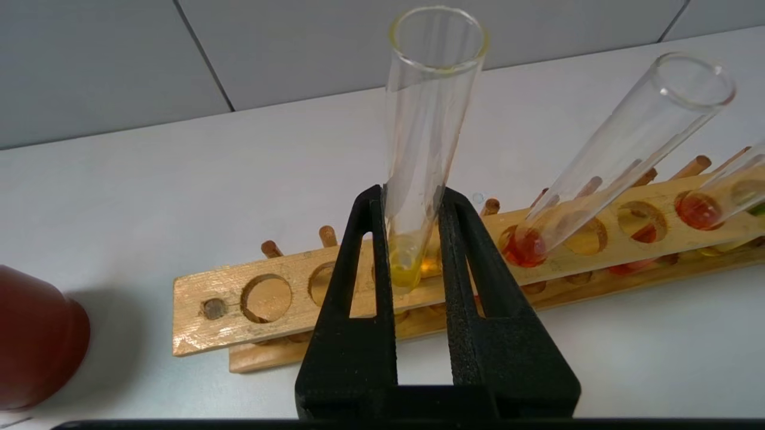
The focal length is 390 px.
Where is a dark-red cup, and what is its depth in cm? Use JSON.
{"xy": [36, 346], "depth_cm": 21.0}
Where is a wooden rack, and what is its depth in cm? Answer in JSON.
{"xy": [197, 334], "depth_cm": 16.6}
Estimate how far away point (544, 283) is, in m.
0.242
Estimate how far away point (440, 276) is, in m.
0.164
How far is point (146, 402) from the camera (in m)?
0.234
